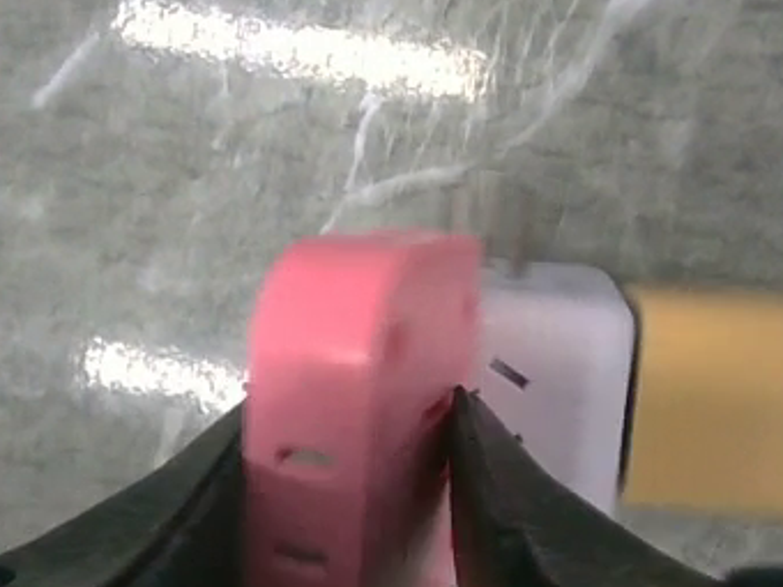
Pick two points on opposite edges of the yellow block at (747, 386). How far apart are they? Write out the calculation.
Real span ≈ 4.5 cm
Edges: (742, 515), (751, 292)
Span in the image = √((751 − 742)² + (515 − 292)²) = 223 px
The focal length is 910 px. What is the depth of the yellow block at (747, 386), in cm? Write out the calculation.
Distance from the camera = focal length × real span ÷ span in the image = 910 × 4.5 ÷ 223 = 18.4 cm
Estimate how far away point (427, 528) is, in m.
0.140
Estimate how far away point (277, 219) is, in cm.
22.3
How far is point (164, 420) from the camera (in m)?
0.237
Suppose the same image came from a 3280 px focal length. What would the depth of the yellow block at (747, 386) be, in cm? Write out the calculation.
Distance from the camera = focal length × real span ÷ span in the image = 3280 × 4.5 ÷ 223 = 66.2 cm
